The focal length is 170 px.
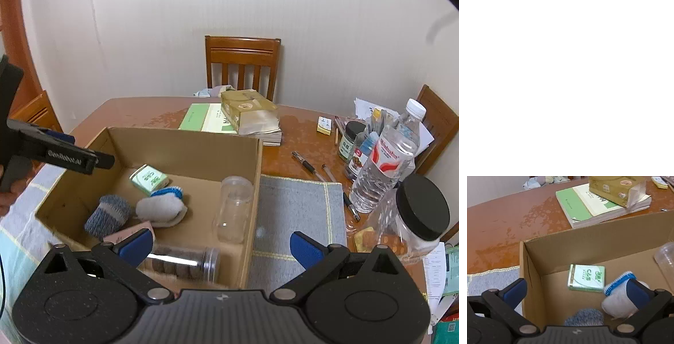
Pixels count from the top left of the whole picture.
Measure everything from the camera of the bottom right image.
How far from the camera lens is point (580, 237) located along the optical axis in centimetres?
25.6

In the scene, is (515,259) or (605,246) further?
(515,259)

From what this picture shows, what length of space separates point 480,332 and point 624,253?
30.1 cm

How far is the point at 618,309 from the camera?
0.241 metres

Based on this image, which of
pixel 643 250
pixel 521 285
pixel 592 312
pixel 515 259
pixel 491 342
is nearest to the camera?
pixel 491 342

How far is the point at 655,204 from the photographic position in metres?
0.422

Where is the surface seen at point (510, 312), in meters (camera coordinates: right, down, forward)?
(-0.030, 0.026, 0.076)

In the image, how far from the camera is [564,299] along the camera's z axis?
290 millimetres

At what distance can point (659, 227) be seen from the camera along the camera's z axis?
27.3 cm

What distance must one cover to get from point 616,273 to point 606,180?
23.2cm

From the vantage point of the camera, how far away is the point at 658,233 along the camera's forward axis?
0.948 feet

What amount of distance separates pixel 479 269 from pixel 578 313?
0.841 feet

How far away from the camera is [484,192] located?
3.278 feet

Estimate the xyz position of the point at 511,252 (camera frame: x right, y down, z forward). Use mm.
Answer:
(-138, -16, 371)

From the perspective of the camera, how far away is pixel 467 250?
0.390 metres

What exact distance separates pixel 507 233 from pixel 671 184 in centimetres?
57.1

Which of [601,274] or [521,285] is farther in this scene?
[601,274]
